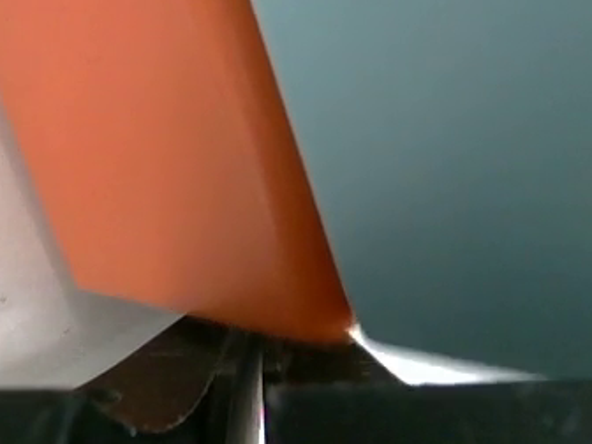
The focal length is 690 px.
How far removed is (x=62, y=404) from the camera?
3.9cm

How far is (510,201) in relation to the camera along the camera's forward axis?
0.215 ft

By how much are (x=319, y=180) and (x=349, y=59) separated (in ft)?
0.05

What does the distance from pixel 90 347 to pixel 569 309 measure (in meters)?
0.09

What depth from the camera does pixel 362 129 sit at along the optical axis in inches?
2.90

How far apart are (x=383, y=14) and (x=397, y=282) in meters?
0.03

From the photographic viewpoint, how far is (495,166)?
65 mm

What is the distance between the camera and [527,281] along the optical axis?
67mm

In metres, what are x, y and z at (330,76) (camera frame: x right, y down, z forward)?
(0.004, -0.016, 0.073)

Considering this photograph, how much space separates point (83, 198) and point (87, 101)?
0.02 metres

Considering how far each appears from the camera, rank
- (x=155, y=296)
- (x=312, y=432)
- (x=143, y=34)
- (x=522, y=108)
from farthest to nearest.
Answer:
(x=155, y=296)
(x=143, y=34)
(x=522, y=108)
(x=312, y=432)

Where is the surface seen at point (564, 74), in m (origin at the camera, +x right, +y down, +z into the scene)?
(0.023, -0.012, 0.057)

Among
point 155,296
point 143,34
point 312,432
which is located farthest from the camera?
point 155,296

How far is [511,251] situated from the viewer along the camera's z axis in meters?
0.07

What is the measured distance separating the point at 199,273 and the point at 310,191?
2.3 centimetres

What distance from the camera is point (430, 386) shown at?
0.115ft

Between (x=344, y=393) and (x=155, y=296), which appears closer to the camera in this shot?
(x=344, y=393)

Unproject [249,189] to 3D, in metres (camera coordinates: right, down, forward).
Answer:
(-0.006, -0.004, 0.082)

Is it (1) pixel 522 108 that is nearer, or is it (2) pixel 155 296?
(1) pixel 522 108

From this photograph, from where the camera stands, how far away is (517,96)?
2.41 inches

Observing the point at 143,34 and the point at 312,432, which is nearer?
the point at 312,432

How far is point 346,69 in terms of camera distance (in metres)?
0.07
